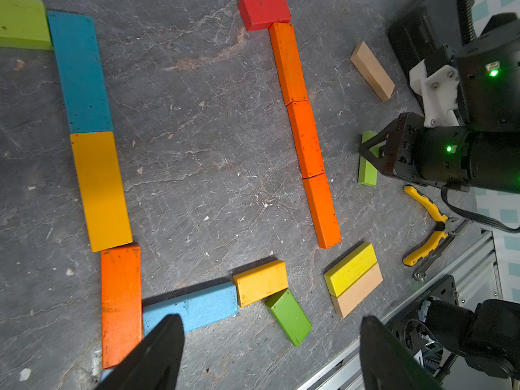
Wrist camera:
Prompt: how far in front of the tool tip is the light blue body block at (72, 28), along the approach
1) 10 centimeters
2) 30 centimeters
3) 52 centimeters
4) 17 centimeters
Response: 4

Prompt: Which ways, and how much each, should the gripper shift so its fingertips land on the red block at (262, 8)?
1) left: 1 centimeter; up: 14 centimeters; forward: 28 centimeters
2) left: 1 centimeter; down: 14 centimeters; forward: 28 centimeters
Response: 1

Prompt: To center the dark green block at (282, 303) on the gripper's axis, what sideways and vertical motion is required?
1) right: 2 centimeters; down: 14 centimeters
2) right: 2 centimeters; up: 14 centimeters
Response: 1

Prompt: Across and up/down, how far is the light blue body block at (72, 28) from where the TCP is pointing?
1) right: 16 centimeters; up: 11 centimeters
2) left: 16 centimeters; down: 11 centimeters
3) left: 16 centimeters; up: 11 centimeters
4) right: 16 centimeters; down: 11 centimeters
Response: 3

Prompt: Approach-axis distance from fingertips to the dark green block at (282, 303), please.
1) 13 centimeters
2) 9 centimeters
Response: 1

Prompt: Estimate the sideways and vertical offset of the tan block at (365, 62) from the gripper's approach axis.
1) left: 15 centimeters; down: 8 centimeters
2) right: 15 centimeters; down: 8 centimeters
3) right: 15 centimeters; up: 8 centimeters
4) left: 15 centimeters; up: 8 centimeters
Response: 3

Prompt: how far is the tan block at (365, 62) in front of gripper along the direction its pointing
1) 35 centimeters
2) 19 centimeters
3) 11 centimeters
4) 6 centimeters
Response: 1

